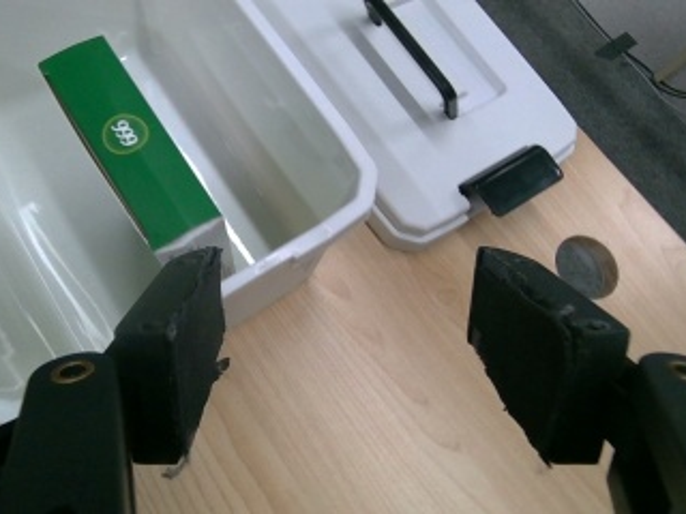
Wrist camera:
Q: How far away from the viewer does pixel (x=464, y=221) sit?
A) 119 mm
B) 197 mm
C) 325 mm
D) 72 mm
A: C)
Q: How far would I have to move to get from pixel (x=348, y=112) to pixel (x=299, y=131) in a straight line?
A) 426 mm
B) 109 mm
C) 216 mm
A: B)
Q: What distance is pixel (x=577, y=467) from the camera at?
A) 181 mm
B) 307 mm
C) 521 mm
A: B)
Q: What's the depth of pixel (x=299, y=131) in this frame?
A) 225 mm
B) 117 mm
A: A)
